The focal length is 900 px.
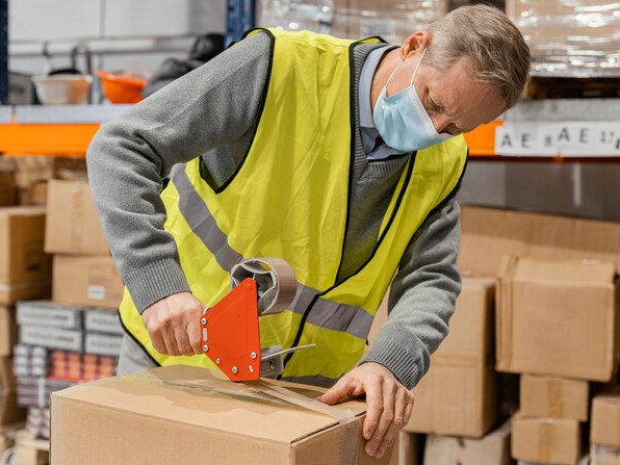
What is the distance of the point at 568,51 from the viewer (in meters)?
2.54

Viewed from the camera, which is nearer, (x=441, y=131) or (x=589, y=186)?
(x=441, y=131)

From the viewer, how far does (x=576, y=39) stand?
8.32 feet

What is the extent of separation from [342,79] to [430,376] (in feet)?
4.86

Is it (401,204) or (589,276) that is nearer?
(401,204)

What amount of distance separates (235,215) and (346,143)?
0.23 m

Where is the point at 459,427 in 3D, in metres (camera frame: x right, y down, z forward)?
(0.47, 0.61, 2.82)

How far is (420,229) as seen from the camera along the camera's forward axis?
1675 millimetres

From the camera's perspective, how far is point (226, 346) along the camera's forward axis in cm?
131

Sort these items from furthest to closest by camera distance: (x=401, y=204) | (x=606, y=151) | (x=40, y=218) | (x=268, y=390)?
(x=40, y=218)
(x=606, y=151)
(x=401, y=204)
(x=268, y=390)

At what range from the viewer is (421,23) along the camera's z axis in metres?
2.77

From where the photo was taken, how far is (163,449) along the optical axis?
1243 millimetres

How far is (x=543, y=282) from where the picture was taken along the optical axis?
2.73 m

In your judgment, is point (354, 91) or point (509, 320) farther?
point (509, 320)

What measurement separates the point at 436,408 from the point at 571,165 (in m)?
1.40

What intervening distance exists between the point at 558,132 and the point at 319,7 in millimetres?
841

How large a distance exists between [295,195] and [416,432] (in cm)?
157

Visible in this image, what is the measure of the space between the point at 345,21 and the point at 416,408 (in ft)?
4.10

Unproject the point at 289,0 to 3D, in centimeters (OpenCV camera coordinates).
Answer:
(-6, -73, 281)

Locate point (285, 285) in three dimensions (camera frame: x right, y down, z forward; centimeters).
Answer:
(-4, 8, 129)

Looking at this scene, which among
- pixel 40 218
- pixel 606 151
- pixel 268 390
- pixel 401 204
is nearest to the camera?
pixel 268 390

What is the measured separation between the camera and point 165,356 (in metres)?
1.63

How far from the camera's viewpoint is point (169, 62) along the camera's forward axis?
3234 millimetres
